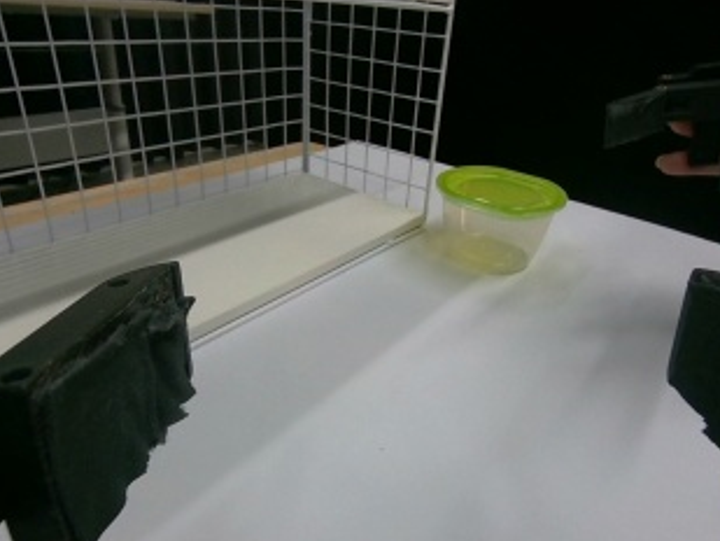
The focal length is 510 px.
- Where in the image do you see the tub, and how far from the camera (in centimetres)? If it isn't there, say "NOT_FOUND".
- <499, 215>, 36.5 cm
